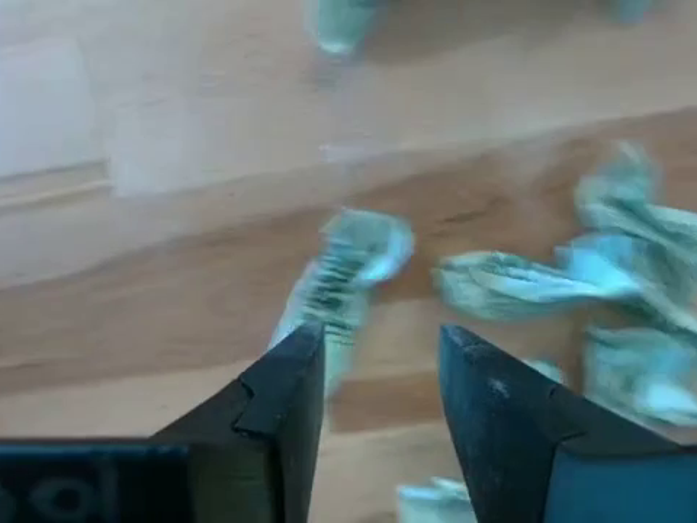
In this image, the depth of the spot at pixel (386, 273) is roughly 141 millimeters.
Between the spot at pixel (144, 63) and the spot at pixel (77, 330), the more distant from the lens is the spot at pixel (77, 330).
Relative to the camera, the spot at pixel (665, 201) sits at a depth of 137 millimeters.
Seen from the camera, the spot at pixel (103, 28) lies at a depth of 123 millimeters.
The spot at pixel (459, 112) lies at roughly 130 millimeters from the camera.
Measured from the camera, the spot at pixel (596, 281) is 135 millimeters away.
